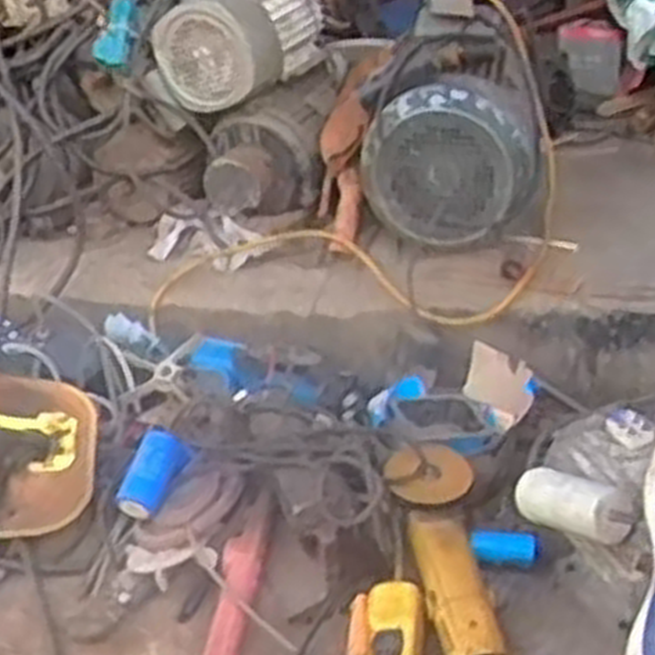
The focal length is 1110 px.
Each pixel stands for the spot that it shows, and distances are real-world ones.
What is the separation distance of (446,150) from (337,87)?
341 mm

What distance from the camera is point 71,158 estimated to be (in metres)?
1.812

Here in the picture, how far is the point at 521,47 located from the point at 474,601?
3.026 ft

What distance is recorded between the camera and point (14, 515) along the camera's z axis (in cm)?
137.4

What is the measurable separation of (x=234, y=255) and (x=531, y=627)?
2.545 feet

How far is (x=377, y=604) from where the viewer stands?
48.05 inches

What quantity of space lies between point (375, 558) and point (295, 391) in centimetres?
29.1

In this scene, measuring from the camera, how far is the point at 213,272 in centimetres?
174.2

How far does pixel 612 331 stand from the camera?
149.5cm

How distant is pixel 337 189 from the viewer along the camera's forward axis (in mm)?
1764

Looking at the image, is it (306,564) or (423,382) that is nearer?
(306,564)

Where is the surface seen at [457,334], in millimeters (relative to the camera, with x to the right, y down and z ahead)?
(182, 9, 1549)

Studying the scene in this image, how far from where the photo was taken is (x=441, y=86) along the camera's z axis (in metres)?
1.585

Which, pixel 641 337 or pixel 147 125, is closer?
pixel 641 337

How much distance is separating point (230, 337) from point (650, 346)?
24.20 inches

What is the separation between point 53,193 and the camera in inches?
74.18

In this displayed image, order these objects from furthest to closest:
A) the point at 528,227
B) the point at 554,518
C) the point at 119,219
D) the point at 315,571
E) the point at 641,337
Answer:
1. the point at 119,219
2. the point at 528,227
3. the point at 641,337
4. the point at 315,571
5. the point at 554,518

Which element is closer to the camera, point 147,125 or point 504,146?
point 504,146

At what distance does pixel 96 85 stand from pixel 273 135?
0.350 metres

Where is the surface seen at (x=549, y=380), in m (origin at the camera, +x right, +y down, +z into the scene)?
(0.308, 0.072, 1.548)

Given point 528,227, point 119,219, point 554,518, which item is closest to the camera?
point 554,518

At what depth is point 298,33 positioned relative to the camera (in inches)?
71.00

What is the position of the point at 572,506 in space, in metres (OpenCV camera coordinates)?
(0.242, 0.175, 1.109)
